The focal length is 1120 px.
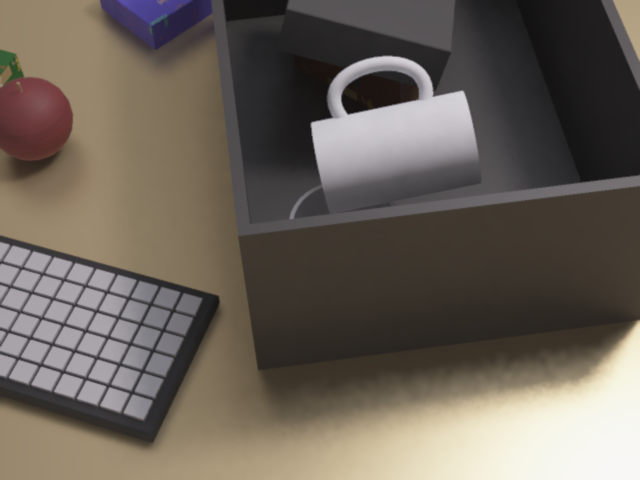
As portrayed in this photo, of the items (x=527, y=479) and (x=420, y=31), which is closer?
(x=527, y=479)

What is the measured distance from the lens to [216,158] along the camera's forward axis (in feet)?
3.25

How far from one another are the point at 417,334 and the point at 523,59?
0.33 m

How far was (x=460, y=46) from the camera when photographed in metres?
1.06

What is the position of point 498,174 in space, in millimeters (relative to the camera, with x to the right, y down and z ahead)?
(153, -56, 964)

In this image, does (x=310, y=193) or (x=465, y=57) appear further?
(x=465, y=57)

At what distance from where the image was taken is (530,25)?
3.461 feet

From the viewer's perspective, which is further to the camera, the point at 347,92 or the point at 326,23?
the point at 347,92

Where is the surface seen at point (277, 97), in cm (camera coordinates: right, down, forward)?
(-3.9, -13.0, 102.7)

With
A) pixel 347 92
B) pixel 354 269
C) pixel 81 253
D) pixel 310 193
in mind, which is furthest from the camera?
pixel 347 92

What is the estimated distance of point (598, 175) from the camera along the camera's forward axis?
90.7 centimetres

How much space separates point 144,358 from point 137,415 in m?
0.05

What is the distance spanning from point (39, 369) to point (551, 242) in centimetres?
39.1

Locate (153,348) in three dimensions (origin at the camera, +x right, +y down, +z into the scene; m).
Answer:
(-0.127, 0.083, 0.857)

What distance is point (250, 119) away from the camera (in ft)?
3.32

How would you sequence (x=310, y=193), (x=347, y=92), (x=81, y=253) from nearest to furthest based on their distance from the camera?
1. (x=310, y=193)
2. (x=81, y=253)
3. (x=347, y=92)

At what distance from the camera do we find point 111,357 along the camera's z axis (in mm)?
849

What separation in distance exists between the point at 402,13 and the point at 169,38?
0.28 meters

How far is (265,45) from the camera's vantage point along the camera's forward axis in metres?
1.07

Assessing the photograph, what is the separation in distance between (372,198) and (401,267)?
6.3cm

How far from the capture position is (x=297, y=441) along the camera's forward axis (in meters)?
0.82

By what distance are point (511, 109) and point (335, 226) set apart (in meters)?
0.34

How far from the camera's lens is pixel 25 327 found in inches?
34.17
